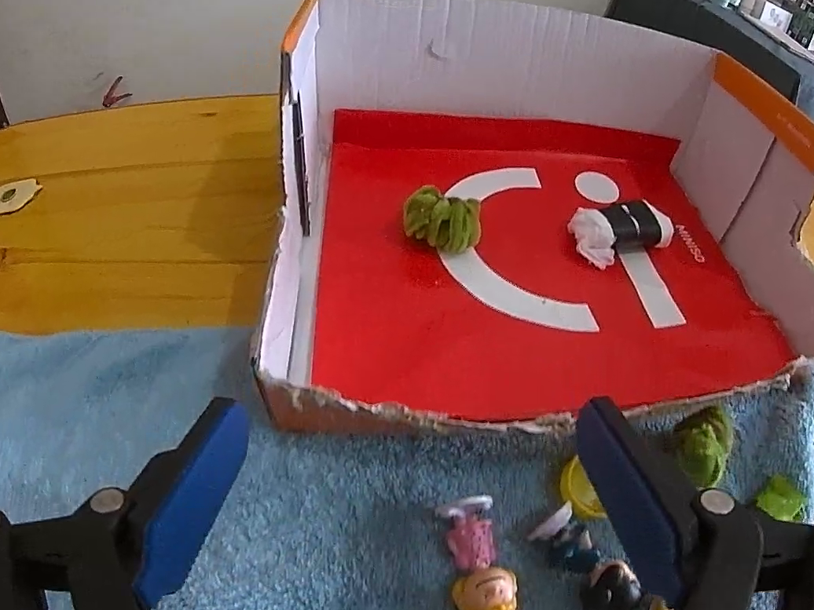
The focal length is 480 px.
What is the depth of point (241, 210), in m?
0.28
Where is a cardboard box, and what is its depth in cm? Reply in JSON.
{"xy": [521, 60], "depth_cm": 28.0}
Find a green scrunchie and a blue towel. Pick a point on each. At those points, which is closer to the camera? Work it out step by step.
Green scrunchie: at (442, 217), depth ~ 23.7 cm
Blue towel: at (42, 421), depth ~ 16.4 cm
Depths: 16.4 < 23.7
Answer: blue towel
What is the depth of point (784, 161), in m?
0.22
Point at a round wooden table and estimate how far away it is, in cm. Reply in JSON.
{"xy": [97, 201], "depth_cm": 27.4}
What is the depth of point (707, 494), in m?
0.07
